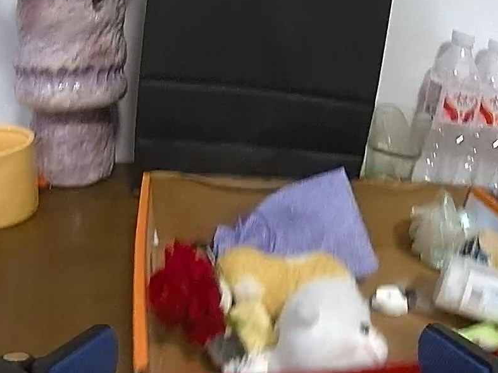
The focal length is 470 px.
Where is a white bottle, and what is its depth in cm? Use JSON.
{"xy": [486, 298], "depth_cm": 33.1}
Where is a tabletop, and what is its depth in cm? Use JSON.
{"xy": [50, 269], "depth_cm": 37.0}
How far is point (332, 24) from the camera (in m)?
0.466
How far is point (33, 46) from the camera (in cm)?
42.5
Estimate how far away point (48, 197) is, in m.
0.485
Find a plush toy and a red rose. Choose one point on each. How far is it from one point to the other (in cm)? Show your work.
Plush toy: pixel (321, 323), depth ≈ 24.8 cm
Red rose: pixel (186, 298), depth ≈ 25.9 cm
Gap in the image plane ≈ 7.5 cm
Depth gap = 25.9 − 24.8 = 1.1 cm
Total distance = √(gap in the image plane² + depth gap²) = √(7.5² + 1.1²) = 7.6 cm
